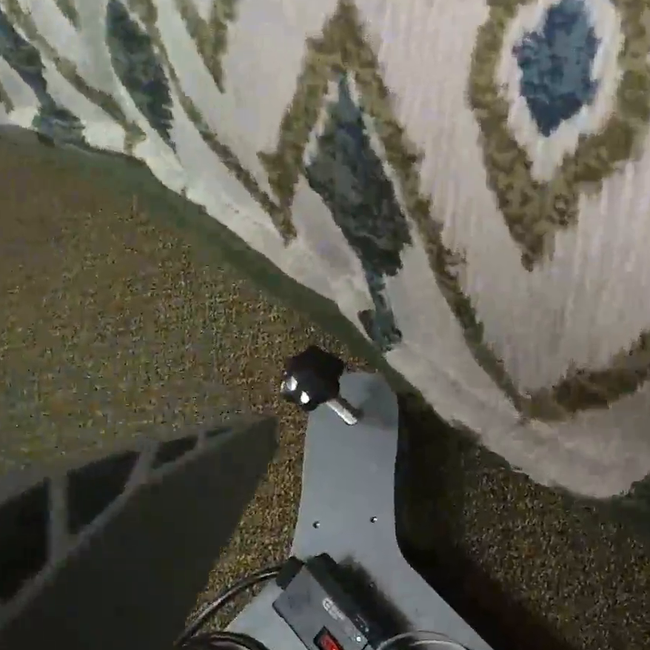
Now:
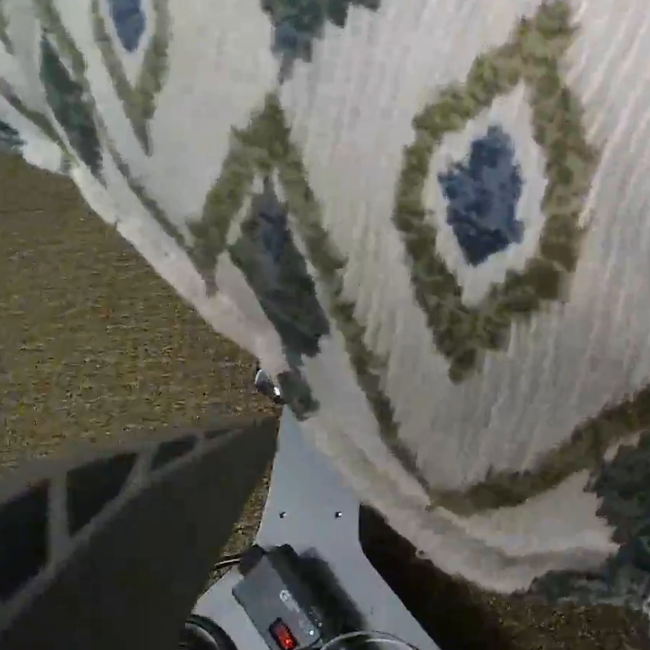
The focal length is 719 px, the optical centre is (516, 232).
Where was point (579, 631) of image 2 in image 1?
[623, 619]
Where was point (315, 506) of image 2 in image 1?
[348, 512]
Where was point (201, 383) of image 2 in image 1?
[218, 402]
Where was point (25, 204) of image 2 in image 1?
[26, 238]
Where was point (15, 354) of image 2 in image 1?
[24, 388]
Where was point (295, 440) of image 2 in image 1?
[323, 450]
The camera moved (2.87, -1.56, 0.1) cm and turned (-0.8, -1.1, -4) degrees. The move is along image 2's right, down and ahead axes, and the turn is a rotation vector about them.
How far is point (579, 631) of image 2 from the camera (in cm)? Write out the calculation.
In image 1: (623, 619)
Lens distortion: too large to triangulate
Depth ≈ 64.5 cm
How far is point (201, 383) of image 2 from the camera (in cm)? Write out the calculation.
In image 1: (218, 402)
Lens distortion: too large to triangulate
Depth ≈ 88.6 cm
